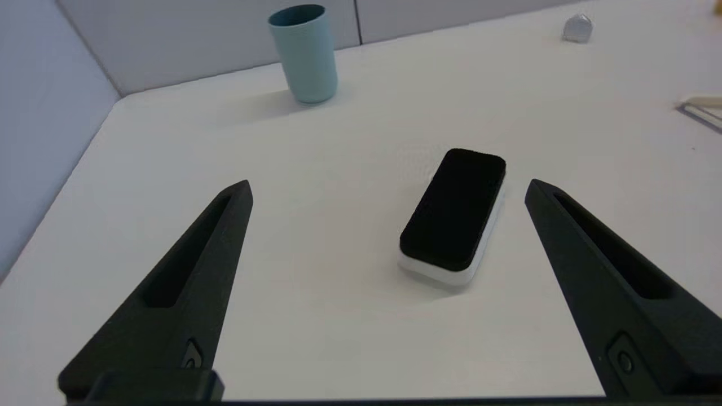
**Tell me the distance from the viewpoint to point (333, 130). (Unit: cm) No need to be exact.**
45

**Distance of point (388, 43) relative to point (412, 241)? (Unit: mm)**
445

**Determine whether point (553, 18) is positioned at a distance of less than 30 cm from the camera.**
No.

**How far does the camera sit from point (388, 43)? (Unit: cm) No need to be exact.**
60

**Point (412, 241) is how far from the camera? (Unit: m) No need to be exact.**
0.28

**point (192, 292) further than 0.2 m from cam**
No.

